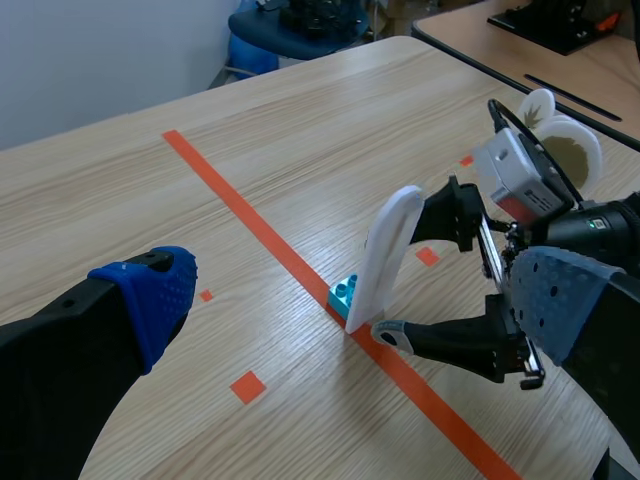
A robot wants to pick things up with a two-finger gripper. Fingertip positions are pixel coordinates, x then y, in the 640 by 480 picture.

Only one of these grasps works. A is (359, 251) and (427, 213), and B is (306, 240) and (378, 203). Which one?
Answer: A

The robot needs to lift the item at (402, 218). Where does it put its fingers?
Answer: [[339, 239], [447, 226]]

